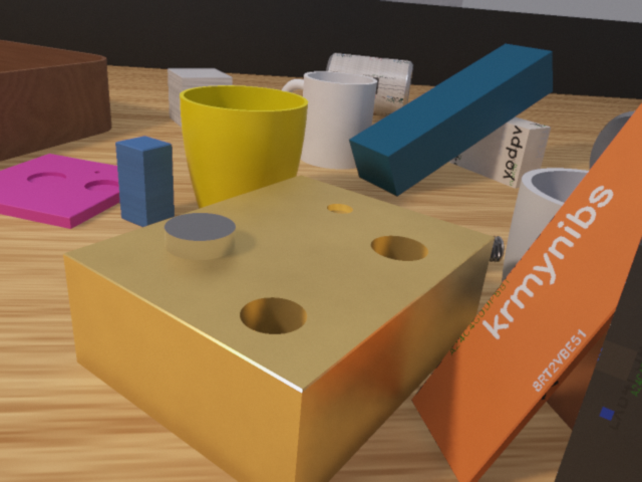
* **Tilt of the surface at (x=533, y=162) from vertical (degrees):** 0°
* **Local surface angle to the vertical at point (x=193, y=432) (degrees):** 0°
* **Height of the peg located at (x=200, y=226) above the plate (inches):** 0.3 in
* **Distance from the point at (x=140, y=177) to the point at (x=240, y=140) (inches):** 2.7 in
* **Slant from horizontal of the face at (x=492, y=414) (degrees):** 61°
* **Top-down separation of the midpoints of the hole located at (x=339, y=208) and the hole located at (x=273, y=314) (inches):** 4.2 in
